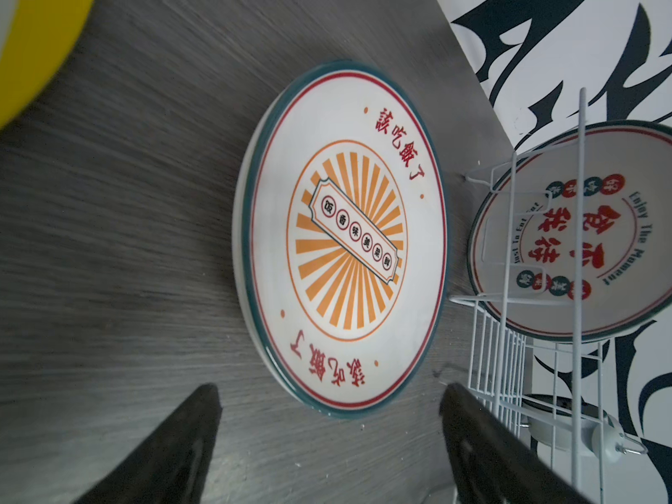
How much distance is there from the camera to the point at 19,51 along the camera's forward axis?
79mm

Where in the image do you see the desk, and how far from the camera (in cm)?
[88, 262], 10.0 cm

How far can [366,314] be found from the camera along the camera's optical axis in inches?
7.69

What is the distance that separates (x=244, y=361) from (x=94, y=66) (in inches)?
5.27

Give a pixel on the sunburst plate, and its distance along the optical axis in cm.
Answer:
[345, 240], 18.2 cm

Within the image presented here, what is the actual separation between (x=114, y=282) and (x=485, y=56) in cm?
51.9

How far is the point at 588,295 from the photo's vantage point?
254 mm

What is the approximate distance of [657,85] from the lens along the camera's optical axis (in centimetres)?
43.1

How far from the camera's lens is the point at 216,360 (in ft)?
0.44

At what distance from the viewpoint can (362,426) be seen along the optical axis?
0.22 meters

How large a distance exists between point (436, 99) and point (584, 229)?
18.9cm

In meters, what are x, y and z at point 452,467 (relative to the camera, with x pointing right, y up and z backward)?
(0.034, -0.058, -0.085)

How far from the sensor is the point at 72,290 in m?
0.10

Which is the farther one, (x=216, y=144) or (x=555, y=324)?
(x=555, y=324)

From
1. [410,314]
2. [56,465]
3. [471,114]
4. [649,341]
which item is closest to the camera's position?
[56,465]

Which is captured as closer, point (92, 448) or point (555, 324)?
point (92, 448)

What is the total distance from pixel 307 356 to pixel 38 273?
11.2cm

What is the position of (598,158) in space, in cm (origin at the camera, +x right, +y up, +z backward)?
(25.7, 8.6, -28.3)

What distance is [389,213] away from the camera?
0.22 meters
